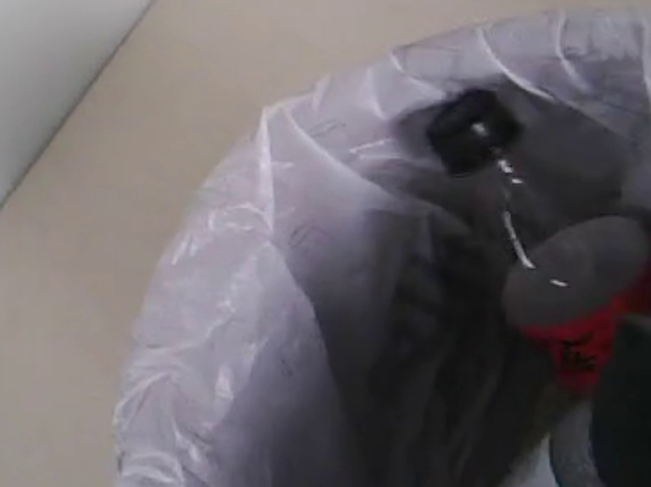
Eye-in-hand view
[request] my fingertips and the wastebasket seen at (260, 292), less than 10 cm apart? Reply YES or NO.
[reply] NO
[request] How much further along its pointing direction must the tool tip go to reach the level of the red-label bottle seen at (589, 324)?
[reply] 16.9 cm
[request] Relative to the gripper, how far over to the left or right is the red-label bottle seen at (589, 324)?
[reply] 12.7 cm to the right
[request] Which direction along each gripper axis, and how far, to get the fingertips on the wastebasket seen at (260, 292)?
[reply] 1.1 cm to the right, then 10.4 cm down, then 20.8 cm forward
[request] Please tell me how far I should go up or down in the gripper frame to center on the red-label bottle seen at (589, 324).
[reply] 9.5 cm down
